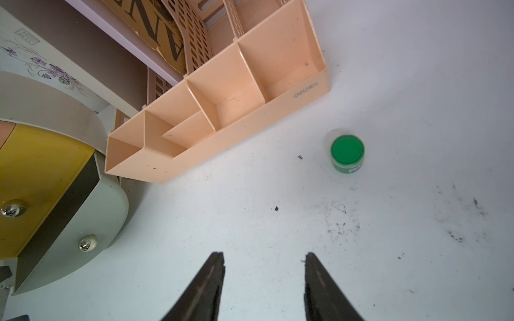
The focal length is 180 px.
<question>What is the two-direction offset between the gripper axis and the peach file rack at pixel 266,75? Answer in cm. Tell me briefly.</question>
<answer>Move 1.0 cm to the right and 7.3 cm up.</answer>
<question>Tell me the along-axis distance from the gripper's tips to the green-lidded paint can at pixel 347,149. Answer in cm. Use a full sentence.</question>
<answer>The approach depth from the fingertips to the green-lidded paint can at pixel 347,149 is about 10.8 cm.</answer>
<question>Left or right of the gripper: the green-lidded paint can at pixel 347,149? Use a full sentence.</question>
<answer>From the hand's current position, the green-lidded paint can at pixel 347,149 is to the right.</answer>
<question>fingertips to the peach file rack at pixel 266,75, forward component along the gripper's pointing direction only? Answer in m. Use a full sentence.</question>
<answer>The along-axis distance from the fingertips to the peach file rack at pixel 266,75 works out to 0.228 m.</answer>
